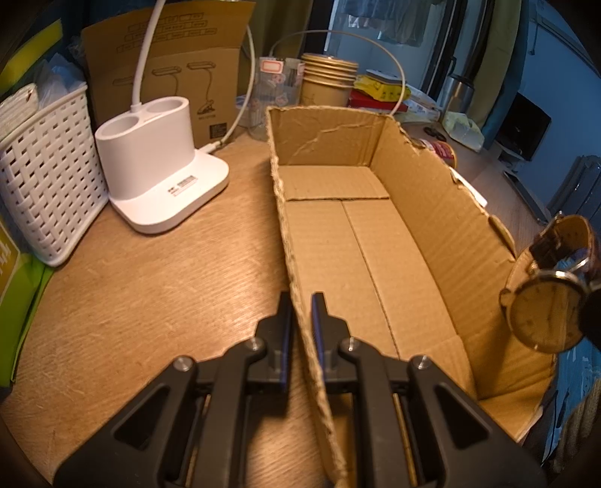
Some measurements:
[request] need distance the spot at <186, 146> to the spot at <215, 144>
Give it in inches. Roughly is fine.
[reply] Looks like 2 inches.
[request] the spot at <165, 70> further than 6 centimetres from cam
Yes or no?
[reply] Yes
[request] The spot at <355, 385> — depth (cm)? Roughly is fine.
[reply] It's roughly 6 centimetres from the lens.
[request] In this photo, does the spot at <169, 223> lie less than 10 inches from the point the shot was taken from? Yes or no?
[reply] Yes
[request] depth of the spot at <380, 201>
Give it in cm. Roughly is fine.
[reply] The camera is 21 centimetres from the spot at <380, 201>.
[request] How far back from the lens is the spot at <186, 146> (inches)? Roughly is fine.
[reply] 7 inches or so.
